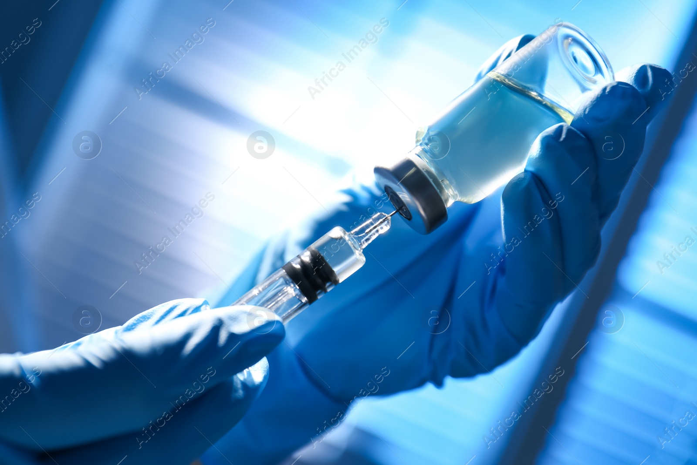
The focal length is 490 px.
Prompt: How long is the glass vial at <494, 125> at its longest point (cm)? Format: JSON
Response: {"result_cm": 5.8}

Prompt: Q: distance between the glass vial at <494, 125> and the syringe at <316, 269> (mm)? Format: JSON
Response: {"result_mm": 50}

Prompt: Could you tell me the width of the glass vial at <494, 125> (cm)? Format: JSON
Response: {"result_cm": 2.1}

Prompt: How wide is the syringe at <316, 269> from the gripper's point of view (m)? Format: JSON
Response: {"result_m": 0.011}

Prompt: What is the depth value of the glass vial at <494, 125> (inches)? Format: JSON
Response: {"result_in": 4.2}

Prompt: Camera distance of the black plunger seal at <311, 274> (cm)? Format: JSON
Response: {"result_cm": 11.1}

